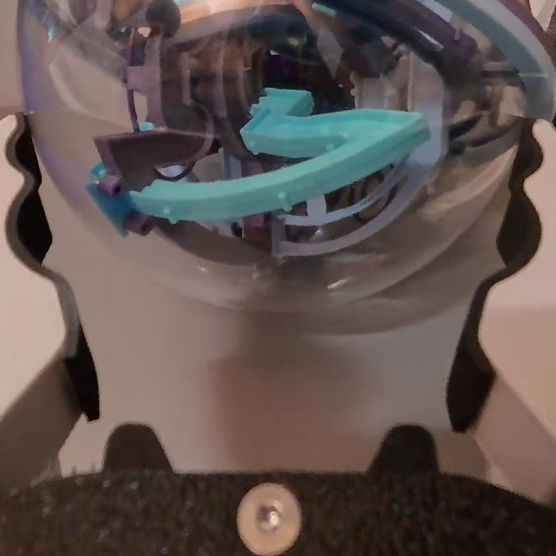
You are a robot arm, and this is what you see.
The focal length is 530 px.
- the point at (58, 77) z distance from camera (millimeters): 115
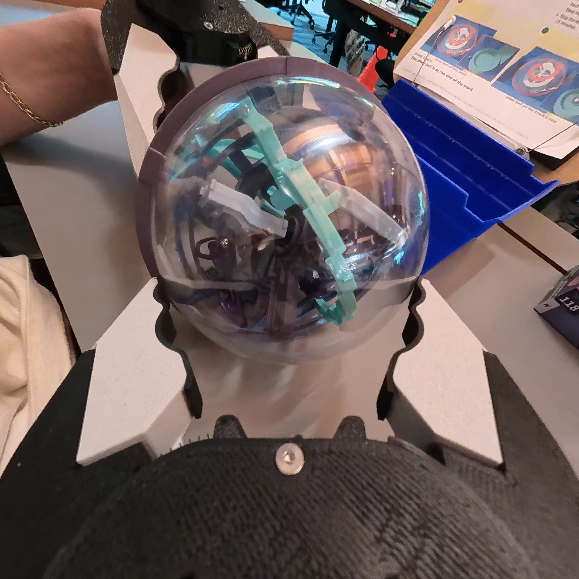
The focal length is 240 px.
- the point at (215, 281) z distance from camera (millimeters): 103
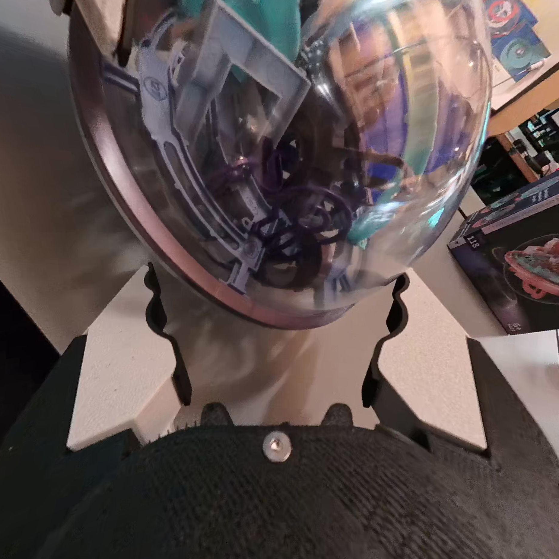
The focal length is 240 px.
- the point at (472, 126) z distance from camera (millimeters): 80
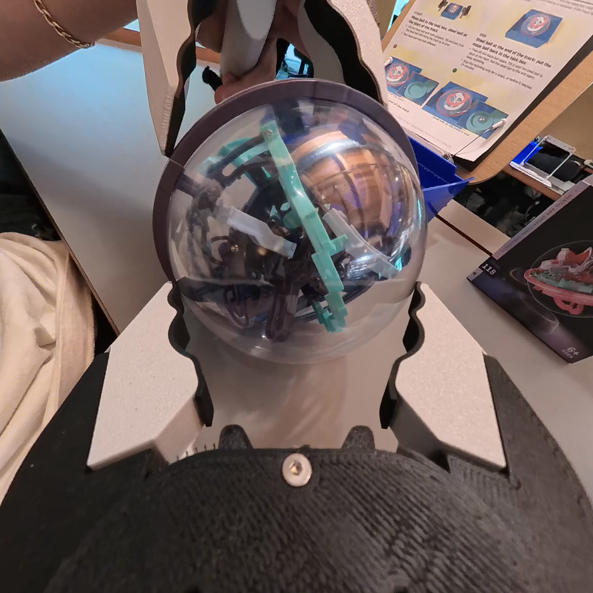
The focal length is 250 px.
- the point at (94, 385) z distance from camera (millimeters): 70
